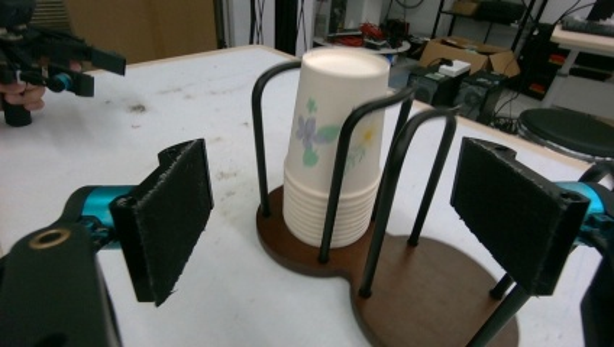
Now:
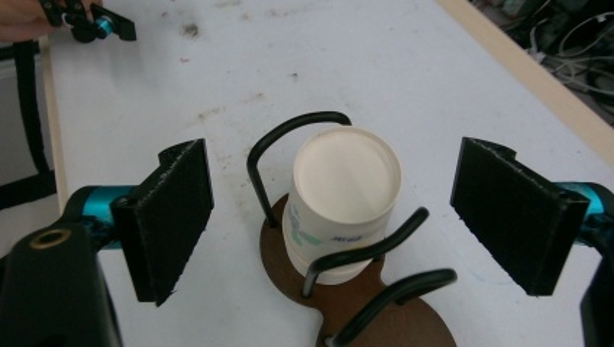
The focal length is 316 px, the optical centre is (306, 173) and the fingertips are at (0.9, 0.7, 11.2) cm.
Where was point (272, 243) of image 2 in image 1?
[272, 228]
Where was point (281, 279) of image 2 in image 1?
[293, 252]
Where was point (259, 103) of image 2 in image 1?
[220, 143]
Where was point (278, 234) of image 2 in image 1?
[276, 222]
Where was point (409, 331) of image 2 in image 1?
[433, 263]
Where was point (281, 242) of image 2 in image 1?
[283, 225]
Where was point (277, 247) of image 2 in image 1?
[278, 230]
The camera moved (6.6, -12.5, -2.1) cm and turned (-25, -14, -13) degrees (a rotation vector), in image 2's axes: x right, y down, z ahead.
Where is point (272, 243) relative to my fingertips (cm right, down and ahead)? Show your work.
Same point in image 1: (272, 228)
Lens distortion: small
With the camera's turn undone = (272, 228) rotated by (25, 14, 13) degrees = (355, 88)
Shift in y = 88 − 243 = -155 px
Pixels from centre = 88 − 173 = -85 px
Depth = (focal length × move down − pixels from centre × move ahead) / shift = (316 × (-12.5) − (-85) × (-2.1)) / (-155) = (-3950 − 178.5) / (-155) = -4128.5 / (-155) = 26.6 cm
Right of the camera = (x − centre x) × depth / focal length = (272 − 306) × 26.6 / 316 = -2.9 cm
Down from the camera = (y − centre y) × depth / focal length = (243 − 173) × 26.6 / 316 = 5.9 cm
Offset = (right, down, depth) − fingertips = (-2.9, 5.9, 26.6) − (0.9, 0.7, 11.2) = (-3.8, 5.2, 15.4) cm
Between the fingers? no
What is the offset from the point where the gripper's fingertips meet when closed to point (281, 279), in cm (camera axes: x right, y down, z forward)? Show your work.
Same point in image 1: (293, 252)
Lens distortion: small
With the camera's turn undone = (293, 252) rotated by (25, 14, 13) degrees = (370, 116)
Shift in y = 116 − 279 = -163 px
Pixels from centre = 116 − 173 = -57 px
Depth = (focal length × move down − pixels from centre × move ahead) / shift = (316 × (-12.5) − (-57) × (-2.1)) / (-163) = (-3950 − 119.7) / (-163) = -4069.7 / (-163) = 25.0 cm
Right of the camera = (x − centre x) × depth / focal length = (281 − 306) × 25.0 / 316 = -2.0 cm
Down from the camera = (y − centre y) × depth / focal length = (279 − 173) × 25.0 / 316 = 8.4 cm
Offset = (right, down, depth) − fingertips = (-2.0, 8.4, 25.0) − (0.9, 0.7, 11.2) = (-2.9, 7.7, 13.8) cm
Between the fingers? no
